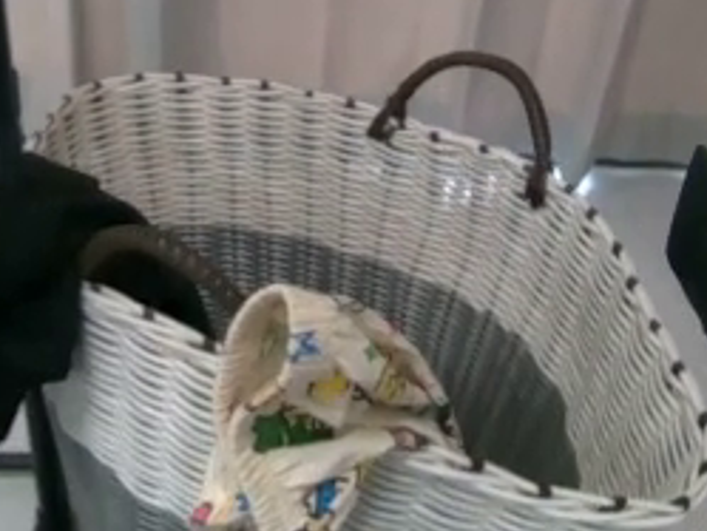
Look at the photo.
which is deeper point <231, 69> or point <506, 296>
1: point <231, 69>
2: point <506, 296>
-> 1
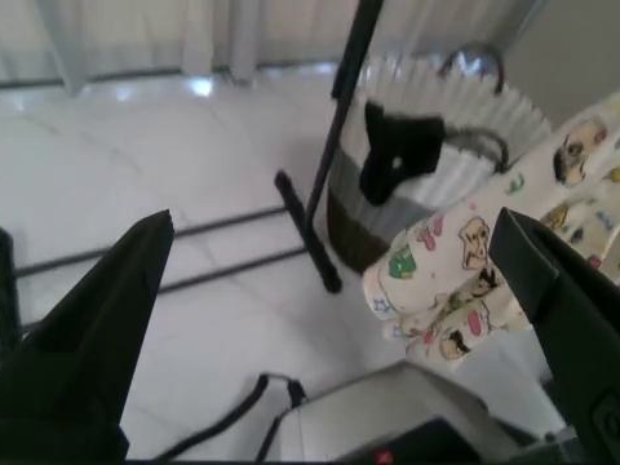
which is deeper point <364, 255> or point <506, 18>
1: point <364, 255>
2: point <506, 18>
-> 2
